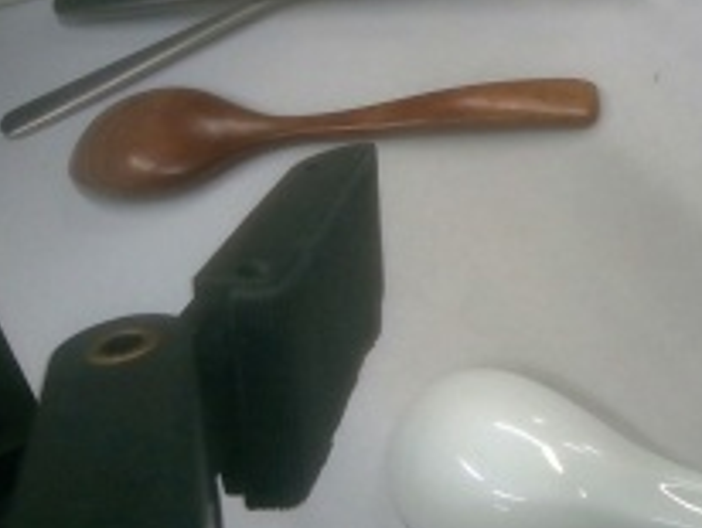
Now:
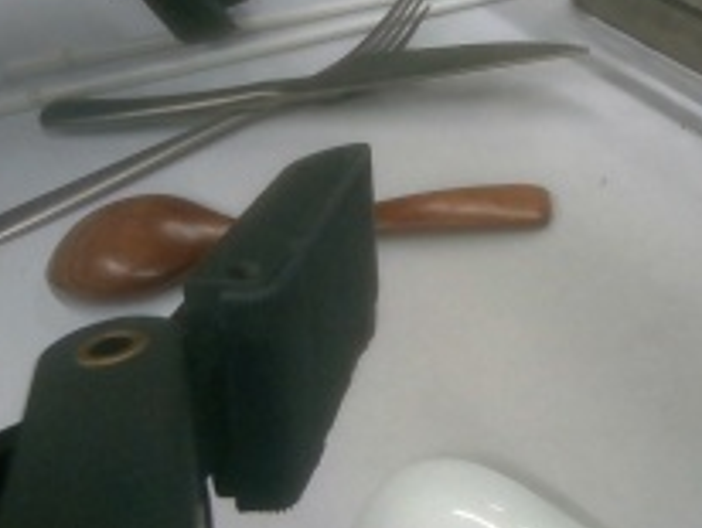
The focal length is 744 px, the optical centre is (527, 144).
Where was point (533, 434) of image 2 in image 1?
[579, 344]
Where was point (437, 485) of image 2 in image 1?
[479, 395]
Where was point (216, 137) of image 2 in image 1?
[238, 26]
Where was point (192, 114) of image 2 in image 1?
[212, 0]
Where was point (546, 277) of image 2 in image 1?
[594, 179]
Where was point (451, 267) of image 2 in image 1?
[491, 167]
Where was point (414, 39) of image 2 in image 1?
out of view
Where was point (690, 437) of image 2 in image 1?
out of view
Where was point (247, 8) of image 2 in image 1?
out of view
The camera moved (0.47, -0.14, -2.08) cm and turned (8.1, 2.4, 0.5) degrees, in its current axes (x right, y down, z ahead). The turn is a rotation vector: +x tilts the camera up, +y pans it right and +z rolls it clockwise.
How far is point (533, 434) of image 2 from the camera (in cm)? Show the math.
Match in image 1: (579, 344)
Lens distortion: small
Corrected for the turn = (579, 344) rotated by (-8.1, -2.4, -0.5) degrees = (552, 461)
Parallax in y = 461 − 434 = 27 px
Pixels from centre = 461 − 144 = 317 px
Depth = (focal length × move down − pixels from centre × move ahead) ÷ parallax = (744 × (-0.14) − 317 × (-2.08)) ÷ 27 = (-104.16 − (-659.36)) ÷ 27 = 555.2 ÷ 27 = 20.6 cm
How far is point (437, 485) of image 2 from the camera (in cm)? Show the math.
Match in image 1: (479, 395)
Lens distortion: small
Corrected for the turn = (479, 395) rotated by (-8.1, -2.4, -0.5) degrees = (446, 521)
Parallax in y = 521 − 485 = 36 px
Pixels from centre = 521 − 144 = 377 px
Depth = (focal length × move down − pixels from centre × move ahead) ÷ parallax = (744 × (-0.14) − 377 × (-2.08)) ÷ 36 = (-104.16 − (-784.16)) ÷ 36 = 680 ÷ 36 = 18.9 cm
